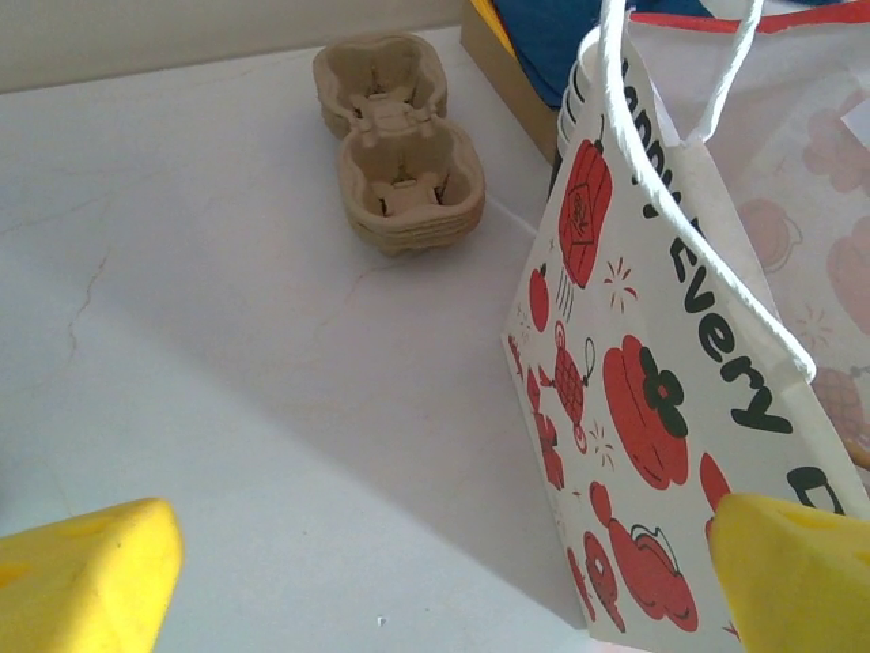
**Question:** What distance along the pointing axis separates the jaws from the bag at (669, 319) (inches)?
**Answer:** ~3.2 in

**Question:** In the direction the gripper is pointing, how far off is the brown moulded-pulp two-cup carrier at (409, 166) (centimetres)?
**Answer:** ~37.9 cm

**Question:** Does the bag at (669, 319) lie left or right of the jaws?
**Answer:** Right

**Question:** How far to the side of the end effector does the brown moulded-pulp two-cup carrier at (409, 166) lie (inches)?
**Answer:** Left by 1.0 in

